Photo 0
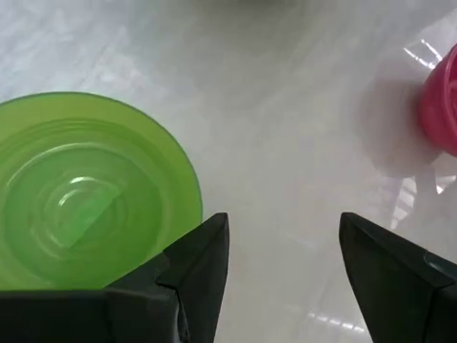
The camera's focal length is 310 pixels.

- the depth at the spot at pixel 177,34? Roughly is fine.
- About 22 cm.
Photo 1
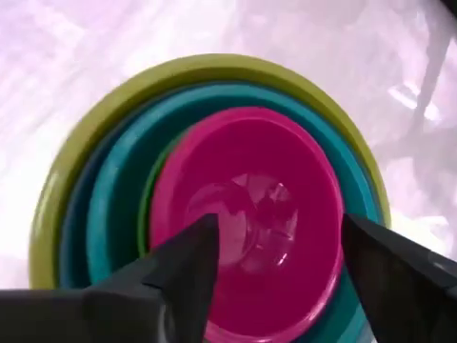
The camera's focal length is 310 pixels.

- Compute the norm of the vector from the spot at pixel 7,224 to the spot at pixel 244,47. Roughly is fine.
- About 19 cm.
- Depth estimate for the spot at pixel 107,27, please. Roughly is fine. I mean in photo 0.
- About 20 cm.
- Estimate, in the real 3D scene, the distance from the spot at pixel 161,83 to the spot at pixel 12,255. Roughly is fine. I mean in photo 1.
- About 12 cm.
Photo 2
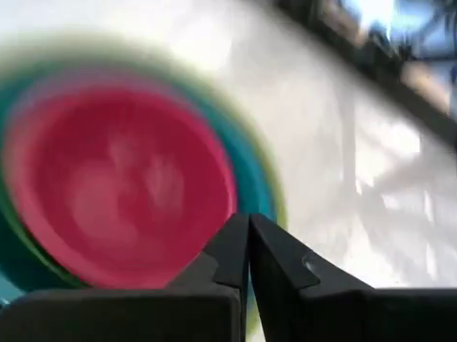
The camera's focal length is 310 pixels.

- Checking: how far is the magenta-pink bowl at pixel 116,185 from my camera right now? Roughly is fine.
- About 17 cm.
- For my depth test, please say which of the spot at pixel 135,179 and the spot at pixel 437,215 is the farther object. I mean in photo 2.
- The spot at pixel 437,215.
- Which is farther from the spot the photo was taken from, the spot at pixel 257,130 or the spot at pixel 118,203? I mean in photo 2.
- The spot at pixel 257,130.
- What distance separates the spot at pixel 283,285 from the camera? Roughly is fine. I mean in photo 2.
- About 7 cm.
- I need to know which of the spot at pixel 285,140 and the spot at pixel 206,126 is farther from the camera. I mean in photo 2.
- The spot at pixel 285,140.
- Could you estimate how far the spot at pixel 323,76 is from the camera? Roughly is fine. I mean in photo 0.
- About 26 cm.
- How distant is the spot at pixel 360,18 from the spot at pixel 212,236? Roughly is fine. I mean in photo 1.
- About 29 cm.
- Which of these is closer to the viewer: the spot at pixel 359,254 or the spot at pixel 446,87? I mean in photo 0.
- The spot at pixel 359,254.
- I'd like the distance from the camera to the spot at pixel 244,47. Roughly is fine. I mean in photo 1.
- About 24 cm.
